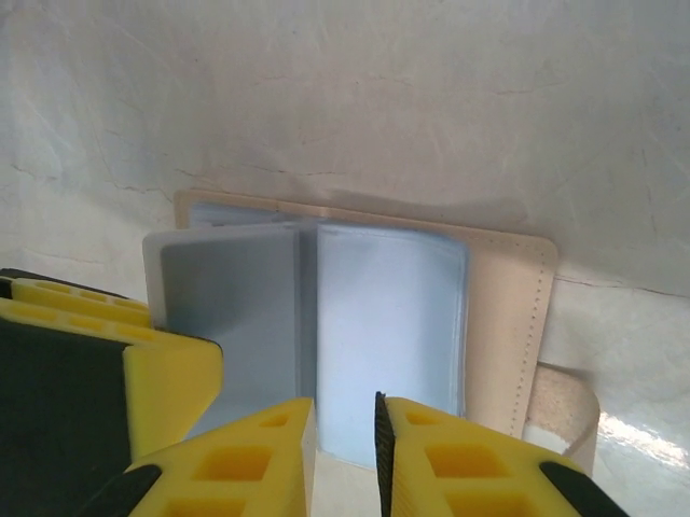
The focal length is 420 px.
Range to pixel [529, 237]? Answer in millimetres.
127 millimetres
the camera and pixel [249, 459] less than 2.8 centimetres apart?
no
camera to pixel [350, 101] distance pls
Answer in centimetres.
14.6 centimetres
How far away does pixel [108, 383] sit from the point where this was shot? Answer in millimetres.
96 millimetres
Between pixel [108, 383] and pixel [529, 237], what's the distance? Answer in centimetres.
12.0 centimetres
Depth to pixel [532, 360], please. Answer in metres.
0.135 metres
